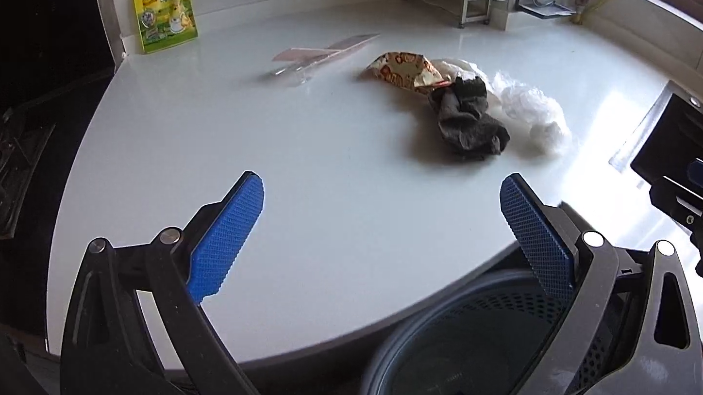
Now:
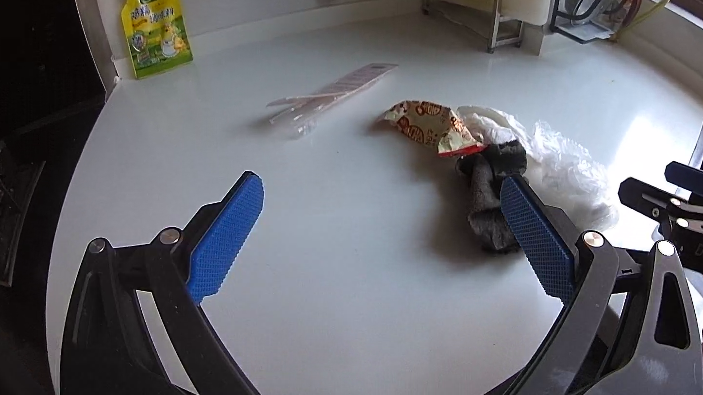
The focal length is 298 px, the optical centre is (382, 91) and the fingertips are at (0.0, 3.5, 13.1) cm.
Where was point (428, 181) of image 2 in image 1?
[407, 111]
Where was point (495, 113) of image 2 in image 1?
[461, 62]
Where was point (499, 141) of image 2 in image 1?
[463, 79]
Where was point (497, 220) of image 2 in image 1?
[464, 131]
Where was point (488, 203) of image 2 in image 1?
[455, 114]
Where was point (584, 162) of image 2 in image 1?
[534, 90]
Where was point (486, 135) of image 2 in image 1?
[453, 75]
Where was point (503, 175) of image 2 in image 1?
[467, 103]
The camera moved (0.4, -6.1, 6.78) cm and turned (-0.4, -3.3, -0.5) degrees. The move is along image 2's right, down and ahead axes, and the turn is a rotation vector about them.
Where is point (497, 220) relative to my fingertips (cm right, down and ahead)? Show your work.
Match in image 1: (464, 131)
Lens distortion: too large to triangulate
Depth ≈ 18.9 cm
Right of the camera ≈ 8.4 cm
Down from the camera ≈ 9.3 cm
Offset = (right, down, depth) - fingertips = (8.4, 9.3, 18.9) - (0.0, 3.5, 13.1) = (8.4, 5.8, 5.8) cm
Would closing now pinch that exact spot? no
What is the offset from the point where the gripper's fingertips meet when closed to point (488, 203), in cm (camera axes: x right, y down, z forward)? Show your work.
Match in image 1: (455, 114)
Lens distortion: too large to triangulate
Depth ≈ 19.3 cm
Right of the camera ≈ 7.6 cm
Down from the camera ≈ 8.0 cm
Offset = (right, down, depth) - fingertips = (7.6, 8.0, 19.3) - (0.0, 3.5, 13.1) = (7.6, 4.5, 6.2) cm
Would closing now pinch that exact spot? no
